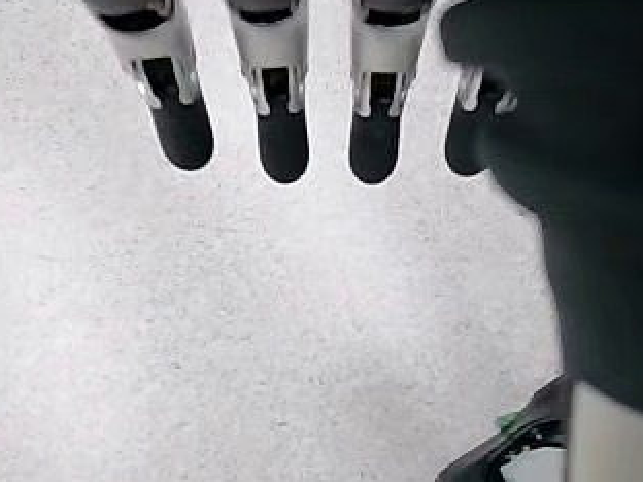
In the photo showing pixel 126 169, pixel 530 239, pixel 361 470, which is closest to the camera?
pixel 361 470

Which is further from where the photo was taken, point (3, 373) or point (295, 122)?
point (3, 373)

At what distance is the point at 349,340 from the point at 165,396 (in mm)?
135

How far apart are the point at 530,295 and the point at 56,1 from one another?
435 mm

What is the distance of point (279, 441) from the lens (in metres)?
0.425

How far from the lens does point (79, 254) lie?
49.2 cm

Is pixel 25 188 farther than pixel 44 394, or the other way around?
pixel 25 188

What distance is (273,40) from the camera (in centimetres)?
16.2

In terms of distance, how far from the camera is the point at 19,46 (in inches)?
22.01

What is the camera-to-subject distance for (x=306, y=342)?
44.8cm

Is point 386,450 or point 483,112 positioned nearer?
point 483,112

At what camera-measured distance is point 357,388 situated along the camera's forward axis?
43.2 cm

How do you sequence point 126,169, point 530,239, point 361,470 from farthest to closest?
1. point 126,169
2. point 530,239
3. point 361,470

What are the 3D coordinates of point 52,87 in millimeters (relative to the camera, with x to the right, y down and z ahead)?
(-206, -113, 543)

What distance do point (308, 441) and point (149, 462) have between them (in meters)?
0.111

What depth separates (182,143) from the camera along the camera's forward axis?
0.186 m

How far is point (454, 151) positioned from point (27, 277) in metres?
0.380

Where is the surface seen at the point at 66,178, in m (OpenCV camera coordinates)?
(-0.190, -0.044, 0.515)

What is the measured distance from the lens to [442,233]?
46.6cm

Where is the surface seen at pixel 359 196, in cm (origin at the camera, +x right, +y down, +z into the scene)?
(2.9, -3.0, 48.3)

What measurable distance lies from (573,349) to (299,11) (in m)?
0.112

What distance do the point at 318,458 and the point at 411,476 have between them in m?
0.064

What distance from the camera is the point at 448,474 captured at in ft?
1.283
